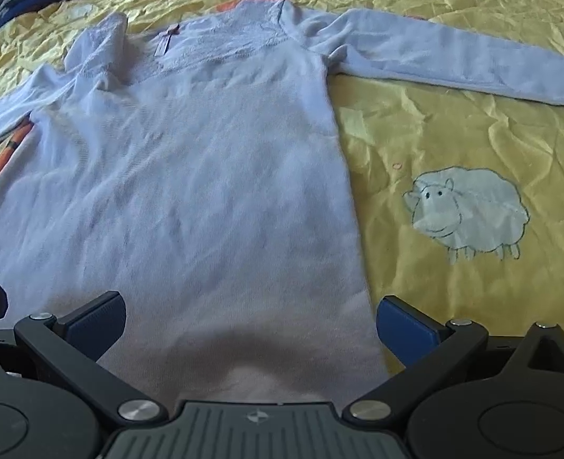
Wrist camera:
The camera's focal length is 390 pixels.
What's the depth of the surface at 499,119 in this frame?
9.7 inches
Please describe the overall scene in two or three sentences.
A pale blue long-sleeved garment is spread out over a yellow fabric surface. A light-coloured sheep design appears on the yellow fabric to the right of the garment. Black mechanical parts with blue pads are visible along the lower edge of the view.
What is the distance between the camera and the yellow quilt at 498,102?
10.2 inches
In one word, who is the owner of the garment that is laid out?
Unknown
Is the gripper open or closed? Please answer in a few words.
The gripper is open.
